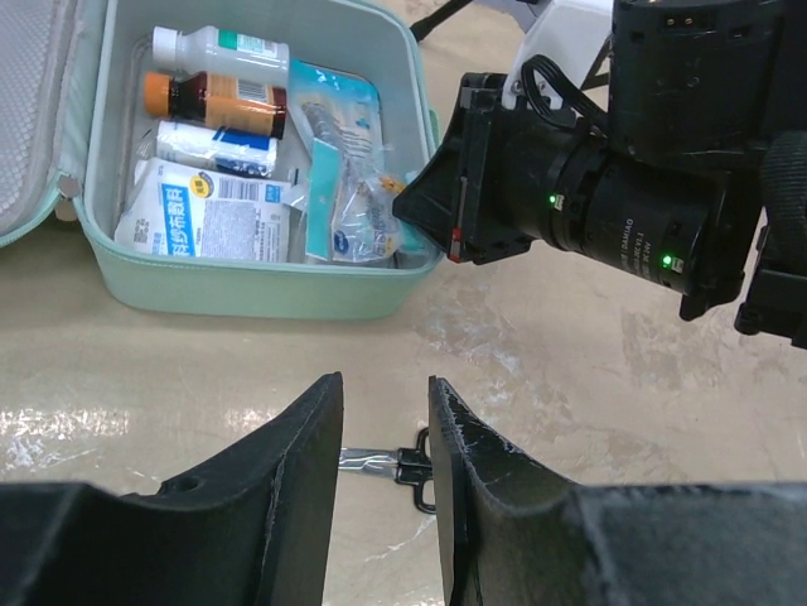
What distance separates the small scissors at pixel (x=407, y=466) from the camera? Round it.

36 cm

How far is the brown bottle at pixel (x=222, y=101) from me, looking through this camera? Round it.

36 cm

distance the orange cap at pixel (x=158, y=82) and the brown bottle at pixel (x=222, y=101)
Round it.

4 cm

Width across the brown bottle at pixel (x=222, y=101), please. Round it.

4 cm

